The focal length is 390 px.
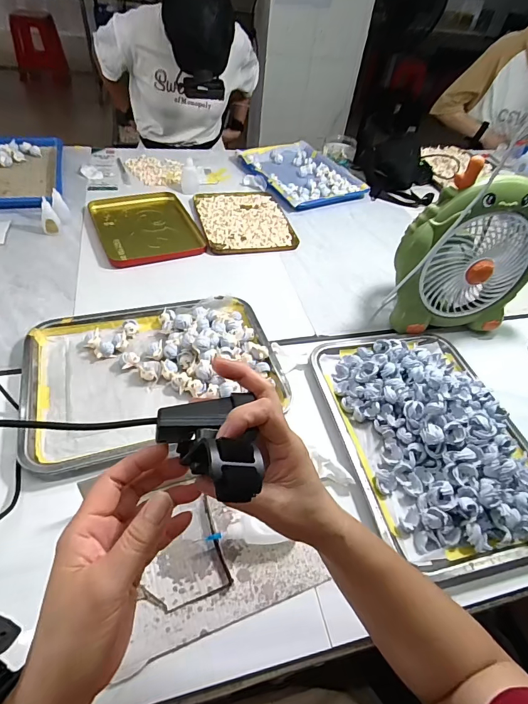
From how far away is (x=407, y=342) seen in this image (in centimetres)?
62.0

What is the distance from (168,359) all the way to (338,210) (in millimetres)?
644

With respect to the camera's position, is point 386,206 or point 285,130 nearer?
point 386,206

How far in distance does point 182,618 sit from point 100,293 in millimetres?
520

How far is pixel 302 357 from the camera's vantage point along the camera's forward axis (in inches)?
24.09

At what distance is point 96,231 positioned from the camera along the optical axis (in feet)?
2.65

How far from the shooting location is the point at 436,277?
0.63 metres

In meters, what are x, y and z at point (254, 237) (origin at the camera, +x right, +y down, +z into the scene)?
(-0.020, -0.248, 0.838)

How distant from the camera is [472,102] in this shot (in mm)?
1402

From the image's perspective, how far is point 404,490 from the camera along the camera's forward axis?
47.3cm

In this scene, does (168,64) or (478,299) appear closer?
(478,299)

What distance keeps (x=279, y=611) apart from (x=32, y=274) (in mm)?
669

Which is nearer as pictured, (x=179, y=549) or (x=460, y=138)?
(x=179, y=549)

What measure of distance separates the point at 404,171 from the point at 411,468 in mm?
875

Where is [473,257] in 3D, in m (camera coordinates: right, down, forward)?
(0.326, -0.147, 0.600)

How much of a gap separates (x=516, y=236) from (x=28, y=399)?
0.74m

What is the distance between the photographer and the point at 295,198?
37.58 inches

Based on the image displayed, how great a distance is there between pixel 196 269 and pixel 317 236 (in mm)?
295

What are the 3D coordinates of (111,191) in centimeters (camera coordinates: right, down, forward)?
(-37.3, -39.2, 94.1)

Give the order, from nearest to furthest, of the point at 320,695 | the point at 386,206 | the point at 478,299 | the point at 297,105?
the point at 320,695 → the point at 478,299 → the point at 386,206 → the point at 297,105

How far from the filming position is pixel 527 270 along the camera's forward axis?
61.3 centimetres

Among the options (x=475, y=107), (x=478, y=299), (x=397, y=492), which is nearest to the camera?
(x=397, y=492)

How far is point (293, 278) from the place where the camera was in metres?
0.76
